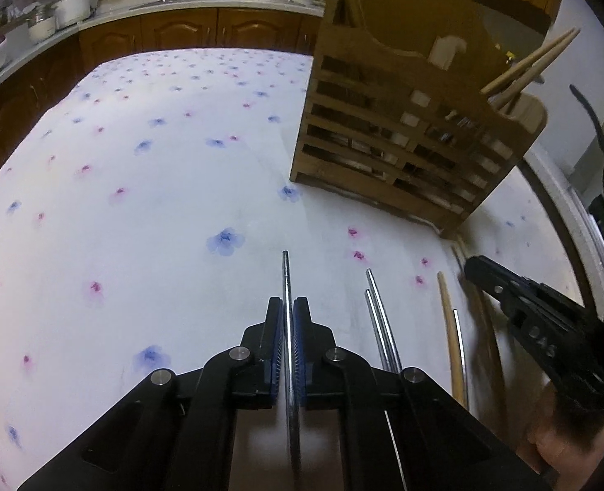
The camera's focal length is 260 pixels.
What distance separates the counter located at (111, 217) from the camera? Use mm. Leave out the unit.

132

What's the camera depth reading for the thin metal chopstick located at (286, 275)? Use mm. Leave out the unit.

137

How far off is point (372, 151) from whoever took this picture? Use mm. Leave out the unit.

149

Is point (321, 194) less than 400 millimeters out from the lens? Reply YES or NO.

YES.

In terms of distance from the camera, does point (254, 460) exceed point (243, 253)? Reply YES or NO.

NO.

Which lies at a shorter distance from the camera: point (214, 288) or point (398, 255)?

point (214, 288)

